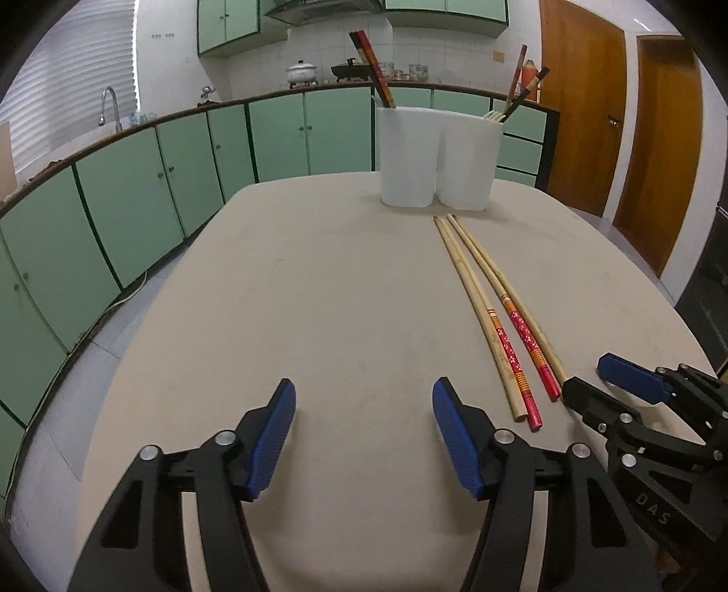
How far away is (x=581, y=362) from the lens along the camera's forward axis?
143mm

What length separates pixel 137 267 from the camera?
103.5cm

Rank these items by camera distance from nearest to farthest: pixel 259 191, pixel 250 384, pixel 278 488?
pixel 278 488 < pixel 250 384 < pixel 259 191

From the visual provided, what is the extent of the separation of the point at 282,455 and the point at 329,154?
6.362ft

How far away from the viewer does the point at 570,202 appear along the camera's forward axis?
6.111 feet

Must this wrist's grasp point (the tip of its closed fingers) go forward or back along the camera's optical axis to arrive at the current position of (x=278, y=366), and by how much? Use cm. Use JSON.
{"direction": "forward", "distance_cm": 2.0}

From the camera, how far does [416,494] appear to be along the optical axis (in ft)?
0.323

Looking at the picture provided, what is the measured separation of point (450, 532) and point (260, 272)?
221 mm

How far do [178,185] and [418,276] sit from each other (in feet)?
5.036

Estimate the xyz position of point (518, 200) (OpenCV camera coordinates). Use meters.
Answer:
(0.237, -0.168, 0.360)

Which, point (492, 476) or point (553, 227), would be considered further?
point (553, 227)

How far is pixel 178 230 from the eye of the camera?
1238mm

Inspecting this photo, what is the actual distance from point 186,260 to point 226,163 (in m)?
1.734

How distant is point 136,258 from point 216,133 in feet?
3.086

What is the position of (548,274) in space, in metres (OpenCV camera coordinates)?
(0.169, -0.032, 0.216)

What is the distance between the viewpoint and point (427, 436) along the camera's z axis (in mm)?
119

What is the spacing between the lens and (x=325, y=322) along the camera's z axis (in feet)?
0.579

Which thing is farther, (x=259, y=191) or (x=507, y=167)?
(x=507, y=167)

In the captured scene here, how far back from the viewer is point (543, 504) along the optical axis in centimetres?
8.5

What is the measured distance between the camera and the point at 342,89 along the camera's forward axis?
1341mm

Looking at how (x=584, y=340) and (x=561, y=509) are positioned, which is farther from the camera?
(x=584, y=340)

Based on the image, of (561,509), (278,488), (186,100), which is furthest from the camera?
(186,100)

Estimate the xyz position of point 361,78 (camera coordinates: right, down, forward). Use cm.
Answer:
(-2.3, -163.1, 146.5)

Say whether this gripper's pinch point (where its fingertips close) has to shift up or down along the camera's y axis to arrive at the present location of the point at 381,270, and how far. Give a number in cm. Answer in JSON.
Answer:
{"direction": "up", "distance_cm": 6.6}

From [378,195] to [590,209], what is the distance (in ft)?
8.732

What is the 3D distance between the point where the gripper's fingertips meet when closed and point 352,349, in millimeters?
32

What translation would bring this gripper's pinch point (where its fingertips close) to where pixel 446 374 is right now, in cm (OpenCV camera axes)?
(4.5, 0.0, 1.5)
